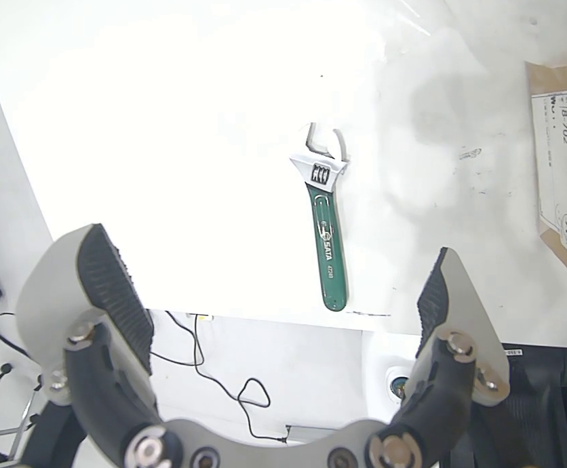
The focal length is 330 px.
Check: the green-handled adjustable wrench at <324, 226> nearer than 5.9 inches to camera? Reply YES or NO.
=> NO
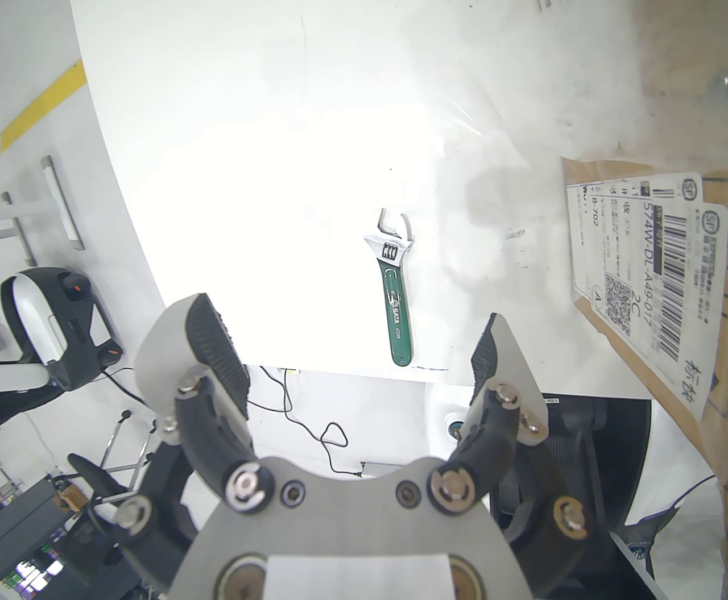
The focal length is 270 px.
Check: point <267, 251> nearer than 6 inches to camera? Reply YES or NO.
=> NO
